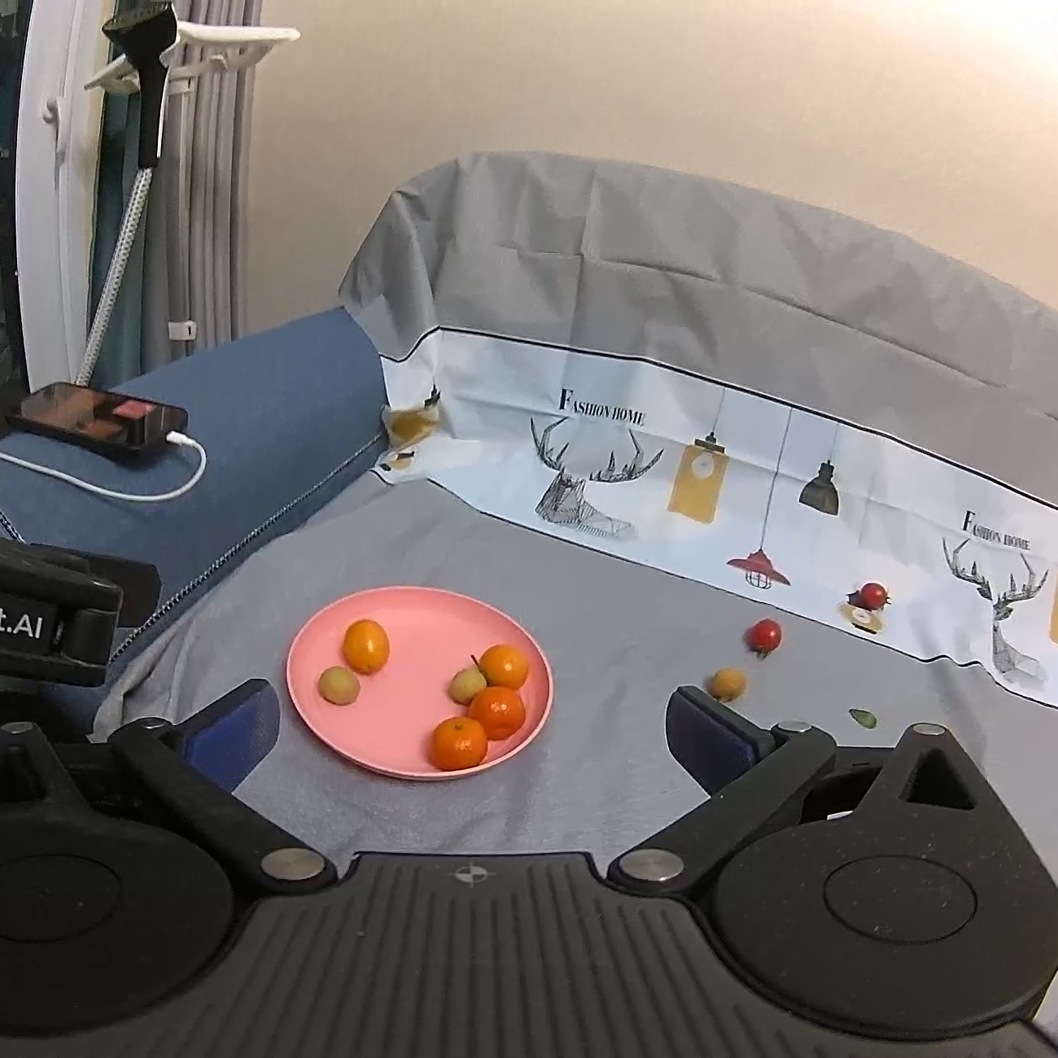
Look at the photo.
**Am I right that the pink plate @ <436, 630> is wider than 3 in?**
yes

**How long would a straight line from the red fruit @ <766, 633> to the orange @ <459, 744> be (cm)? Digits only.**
33.0

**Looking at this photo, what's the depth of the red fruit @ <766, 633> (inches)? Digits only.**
21.1

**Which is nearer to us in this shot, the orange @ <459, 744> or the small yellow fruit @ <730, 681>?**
orange

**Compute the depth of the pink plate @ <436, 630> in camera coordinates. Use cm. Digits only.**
51.2

